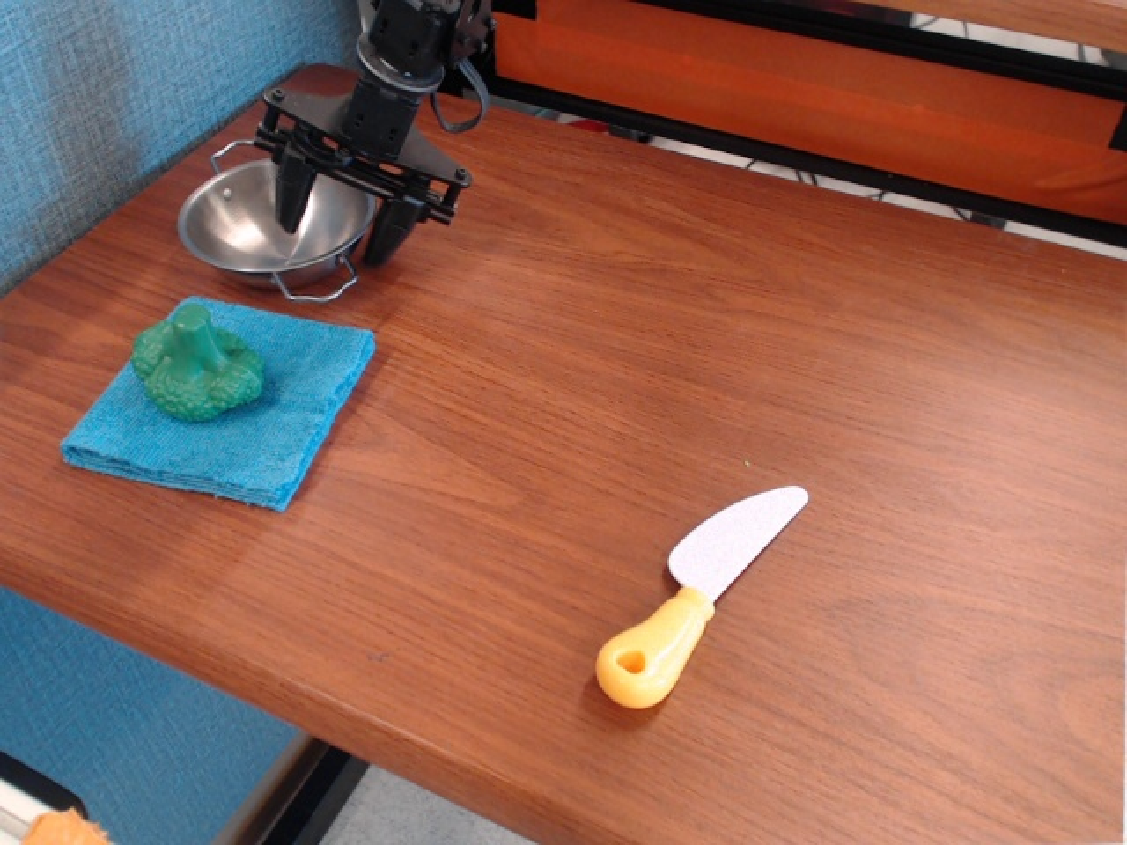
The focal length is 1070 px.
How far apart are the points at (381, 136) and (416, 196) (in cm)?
3.6
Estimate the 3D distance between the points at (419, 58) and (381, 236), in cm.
10.1
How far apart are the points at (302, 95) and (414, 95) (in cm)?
6.6
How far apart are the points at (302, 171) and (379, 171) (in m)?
0.038
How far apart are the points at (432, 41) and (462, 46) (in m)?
0.015
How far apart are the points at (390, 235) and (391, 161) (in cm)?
4.1
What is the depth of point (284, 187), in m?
0.516
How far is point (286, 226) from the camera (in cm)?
53.5
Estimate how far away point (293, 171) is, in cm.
50.9
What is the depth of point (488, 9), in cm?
46.5
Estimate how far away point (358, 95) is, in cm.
48.1
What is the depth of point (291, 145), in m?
0.502
